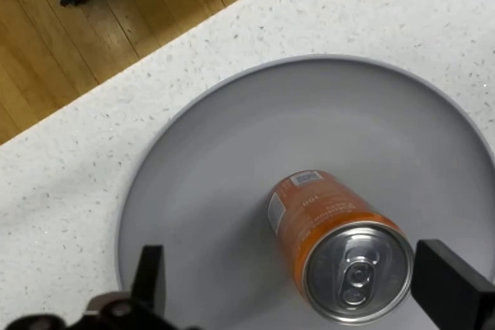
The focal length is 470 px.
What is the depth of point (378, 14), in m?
0.278
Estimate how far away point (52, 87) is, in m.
1.104
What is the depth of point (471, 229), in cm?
31.9
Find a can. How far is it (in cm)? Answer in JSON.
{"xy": [346, 246], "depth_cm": 20.7}
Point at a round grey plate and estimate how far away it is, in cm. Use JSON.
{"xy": [337, 114], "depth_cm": 29.4}
